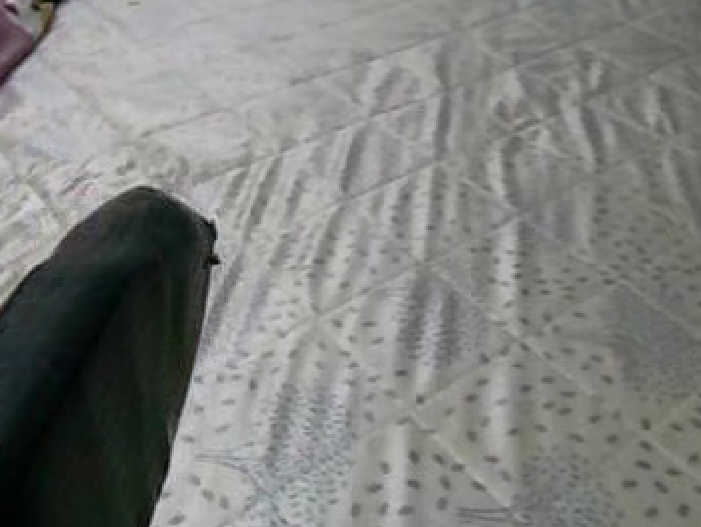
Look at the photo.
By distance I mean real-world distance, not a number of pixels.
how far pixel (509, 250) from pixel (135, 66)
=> 45.9 cm
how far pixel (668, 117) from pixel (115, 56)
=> 57.1 cm
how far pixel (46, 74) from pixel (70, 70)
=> 2.3 cm
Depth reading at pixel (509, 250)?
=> 60.9 cm
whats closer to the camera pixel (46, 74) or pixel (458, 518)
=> pixel (458, 518)
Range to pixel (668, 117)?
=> 74.4 cm
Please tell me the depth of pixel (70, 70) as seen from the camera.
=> 84.0 cm
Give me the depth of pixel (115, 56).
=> 86.3 cm
